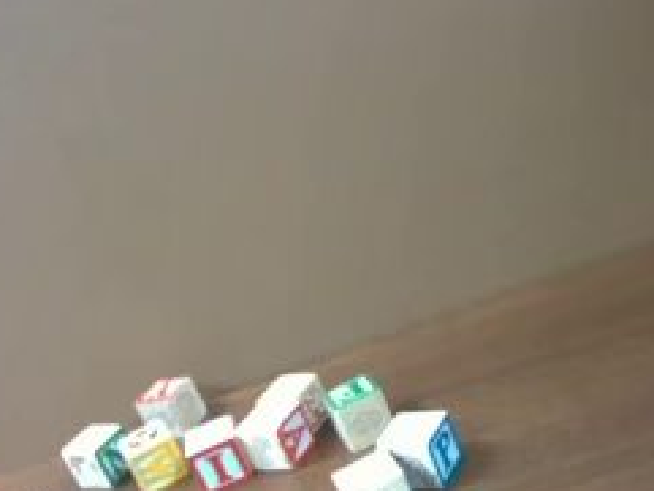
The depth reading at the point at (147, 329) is 0.643 metres.
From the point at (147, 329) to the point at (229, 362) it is 0.060 metres.
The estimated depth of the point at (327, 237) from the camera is 0.625 metres.
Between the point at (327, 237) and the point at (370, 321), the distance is 0.071 metres.
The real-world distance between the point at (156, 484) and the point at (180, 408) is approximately 0.069 metres.
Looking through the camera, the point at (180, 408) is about 0.610 metres away.
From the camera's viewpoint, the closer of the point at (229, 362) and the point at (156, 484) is the point at (156, 484).
